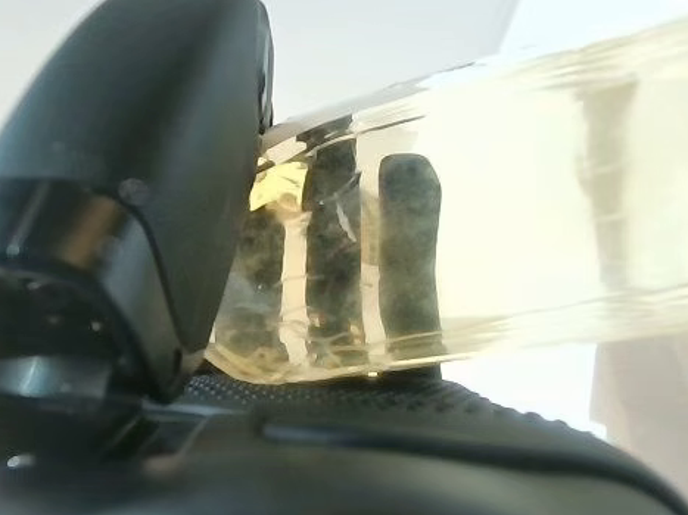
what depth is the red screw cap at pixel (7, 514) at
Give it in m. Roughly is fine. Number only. not in the image
quick q: the surface at (613, 181) under 0.17 metres from the cam? yep
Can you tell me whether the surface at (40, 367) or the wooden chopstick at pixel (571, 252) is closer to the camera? no wooden chopstick in this image
Can the camera see the bottle right now? yep
